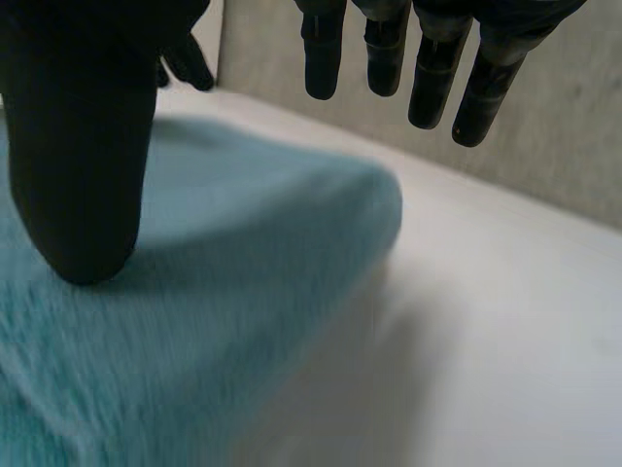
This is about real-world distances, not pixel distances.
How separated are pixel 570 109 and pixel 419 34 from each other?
0.792 ft

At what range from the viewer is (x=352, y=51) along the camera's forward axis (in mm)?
659

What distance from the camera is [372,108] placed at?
2.178 ft

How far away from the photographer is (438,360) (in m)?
0.25

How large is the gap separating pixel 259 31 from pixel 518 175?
557mm

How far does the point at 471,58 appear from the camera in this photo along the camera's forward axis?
55.1 cm

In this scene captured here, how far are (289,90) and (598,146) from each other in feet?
1.71

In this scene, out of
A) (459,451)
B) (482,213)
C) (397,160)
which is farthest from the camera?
(397,160)

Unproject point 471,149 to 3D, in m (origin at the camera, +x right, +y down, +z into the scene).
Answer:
(0.252, -0.124, 0.586)

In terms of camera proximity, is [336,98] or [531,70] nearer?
[531,70]

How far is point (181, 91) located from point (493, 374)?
0.70 meters

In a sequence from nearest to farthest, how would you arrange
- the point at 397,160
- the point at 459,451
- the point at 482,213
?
the point at 459,451 → the point at 482,213 → the point at 397,160

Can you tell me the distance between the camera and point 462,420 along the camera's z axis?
0.21 m

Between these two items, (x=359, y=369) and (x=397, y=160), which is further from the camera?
(x=397, y=160)

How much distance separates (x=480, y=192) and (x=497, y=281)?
23.8 cm

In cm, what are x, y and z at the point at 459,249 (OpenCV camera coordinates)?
(14.5, 1.8, 36.5)

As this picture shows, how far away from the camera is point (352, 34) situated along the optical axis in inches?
25.63

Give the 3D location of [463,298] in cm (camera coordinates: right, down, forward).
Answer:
(12.2, 5.3, 30.1)

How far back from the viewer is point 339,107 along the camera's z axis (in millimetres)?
701

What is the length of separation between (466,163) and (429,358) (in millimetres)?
431

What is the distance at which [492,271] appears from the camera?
0.34 meters

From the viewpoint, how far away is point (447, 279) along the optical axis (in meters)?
0.32
